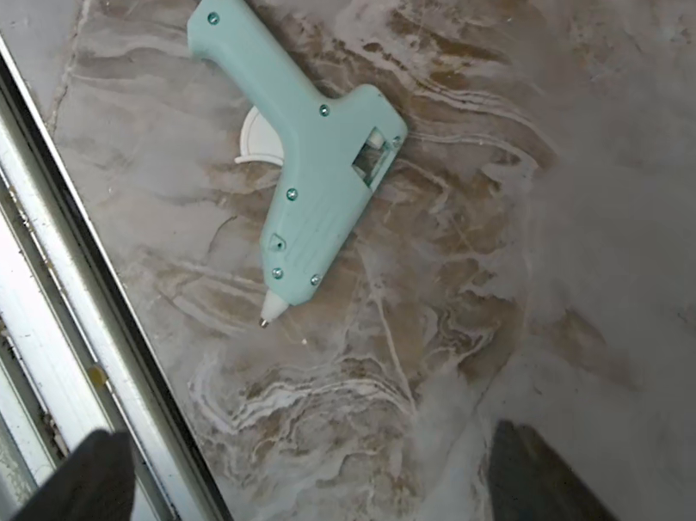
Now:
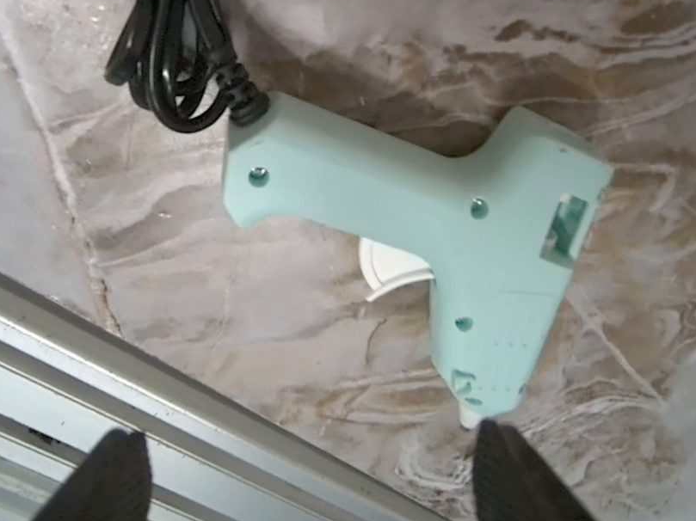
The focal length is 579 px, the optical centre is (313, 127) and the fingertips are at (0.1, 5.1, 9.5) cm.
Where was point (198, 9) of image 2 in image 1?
out of view
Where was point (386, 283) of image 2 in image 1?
[251, 154]
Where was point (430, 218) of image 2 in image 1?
[296, 100]
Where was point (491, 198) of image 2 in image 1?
[333, 107]
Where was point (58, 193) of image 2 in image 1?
[77, 14]
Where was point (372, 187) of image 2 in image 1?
[272, 61]
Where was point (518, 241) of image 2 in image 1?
[341, 145]
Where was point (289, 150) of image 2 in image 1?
[237, 10]
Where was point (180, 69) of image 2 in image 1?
out of view
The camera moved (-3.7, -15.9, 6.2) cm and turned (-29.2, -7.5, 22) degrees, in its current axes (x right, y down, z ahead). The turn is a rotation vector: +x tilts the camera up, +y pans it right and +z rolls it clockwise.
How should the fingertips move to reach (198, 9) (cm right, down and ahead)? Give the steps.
Same point in image 1: out of view, so can't triangulate
Estimated depth ≈ 13.7 cm
Right of the camera ≈ -2.7 cm
Down from the camera ≈ -2.6 cm
Offset = (right, down, depth) - fingertips = (-2.7, -2.6, 13.7) - (0.1, 5.1, 9.5) = (-2.8, -7.7, 4.2) cm
If I closed now, would that point be between the fingertips? no
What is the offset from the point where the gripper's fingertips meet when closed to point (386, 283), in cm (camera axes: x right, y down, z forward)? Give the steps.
Same point in image 1: (251, 154)
Lens distortion: small
With the camera's turn undone = (251, 154) rotated by (29.2, 7.5, -22) degrees = (279, -144)
Shift in y = -144 - 283 = -427 px
Pixels from centre = -144 - 127 = -271 px
Depth = (focal length · move down - pixels from centre · move ahead) / shift = (579 · (-15.9) - (-271) · 6.2) / (-427) = (-9206.1 - (-1680.2)) / (-427) = -7525.9 / (-427) = 17.6 cm
Right of the camera ≈ 2.2 cm
Down from the camera ≈ 4.4 cm
Offset = (right, down, depth) - fingertips = (2.2, 4.4, 17.6) - (0.1, 5.1, 9.5) = (2.1, -0.7, 8.1) cm
If I closed now, would that point be between the fingertips? no
